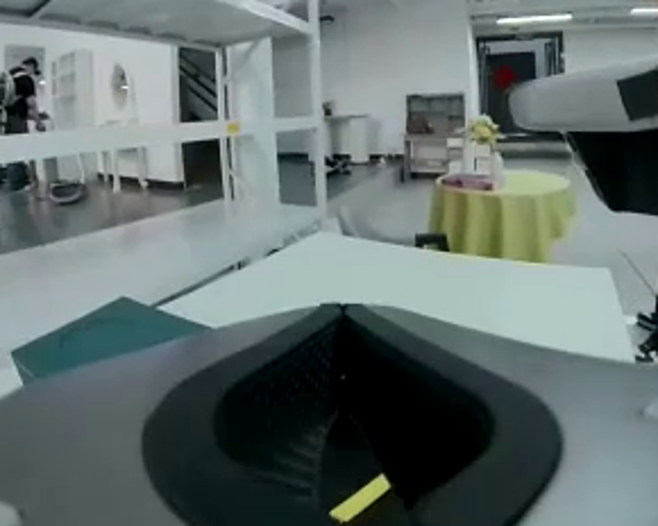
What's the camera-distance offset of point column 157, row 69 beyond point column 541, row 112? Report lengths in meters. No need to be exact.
2.8 m farther.
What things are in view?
Round table, tablecloth, flowers, white shelving, green box, person
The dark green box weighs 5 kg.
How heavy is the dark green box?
The dark green box weighs 5 kg.
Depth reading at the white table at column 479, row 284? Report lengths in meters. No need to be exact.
Close to 0.5 m.
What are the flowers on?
The flowers are on the round table with the yellow-green cloth.
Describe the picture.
A robot's camera looks over a white surface in a bright room with white shelving, a round table with a yellow-green cloth, and a person in the background.
